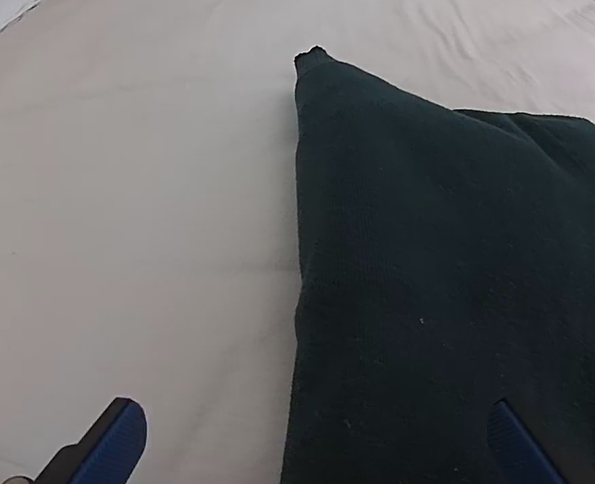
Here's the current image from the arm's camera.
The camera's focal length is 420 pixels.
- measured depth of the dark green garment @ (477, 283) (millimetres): 172
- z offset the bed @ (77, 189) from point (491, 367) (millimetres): 144
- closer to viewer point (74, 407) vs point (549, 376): point (549, 376)
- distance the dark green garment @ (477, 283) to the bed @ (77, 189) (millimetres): 287
